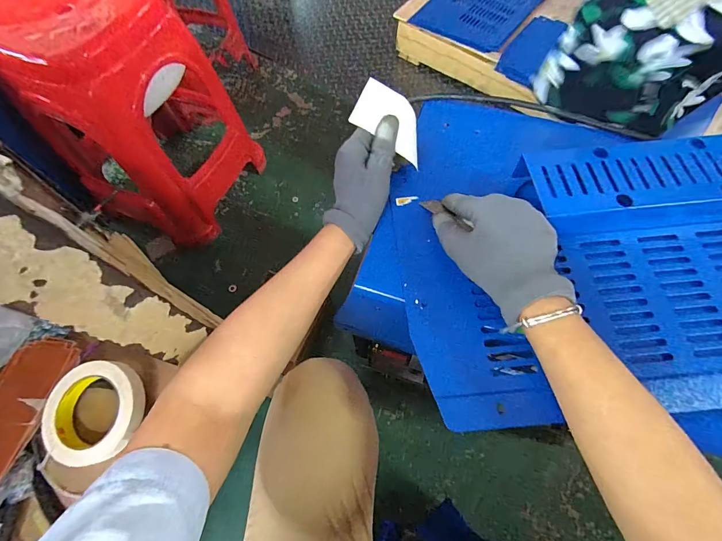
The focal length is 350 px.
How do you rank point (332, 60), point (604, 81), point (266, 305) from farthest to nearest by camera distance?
1. point (332, 60)
2. point (604, 81)
3. point (266, 305)

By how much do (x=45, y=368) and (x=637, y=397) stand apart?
0.60 metres

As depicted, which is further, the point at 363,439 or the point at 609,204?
the point at 363,439

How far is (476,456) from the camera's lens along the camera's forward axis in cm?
72.5

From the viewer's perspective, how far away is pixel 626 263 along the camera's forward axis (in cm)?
34.7

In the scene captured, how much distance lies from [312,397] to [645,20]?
659 mm

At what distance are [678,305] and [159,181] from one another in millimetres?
906

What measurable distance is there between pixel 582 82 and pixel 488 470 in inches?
29.64

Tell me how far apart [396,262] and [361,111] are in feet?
0.55

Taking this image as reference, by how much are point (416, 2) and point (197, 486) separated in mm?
1446

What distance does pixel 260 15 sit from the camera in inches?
54.04

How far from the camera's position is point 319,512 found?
1.249 feet

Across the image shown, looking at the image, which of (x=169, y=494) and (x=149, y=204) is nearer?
(x=169, y=494)

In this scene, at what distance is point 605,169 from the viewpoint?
0.34 meters

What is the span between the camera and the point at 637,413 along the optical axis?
232 mm

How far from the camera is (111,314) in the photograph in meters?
0.21

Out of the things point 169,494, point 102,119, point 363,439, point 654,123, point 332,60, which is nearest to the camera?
point 169,494

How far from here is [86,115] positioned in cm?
63.9

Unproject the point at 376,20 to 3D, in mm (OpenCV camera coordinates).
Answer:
(60, -985, 1361)

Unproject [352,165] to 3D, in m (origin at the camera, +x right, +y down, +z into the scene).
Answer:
(-0.009, -0.112, 0.366)

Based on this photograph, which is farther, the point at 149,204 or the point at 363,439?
the point at 149,204

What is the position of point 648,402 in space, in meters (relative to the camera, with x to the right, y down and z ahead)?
(0.195, 0.090, 0.235)

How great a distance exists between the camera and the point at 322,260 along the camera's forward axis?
33.0 centimetres
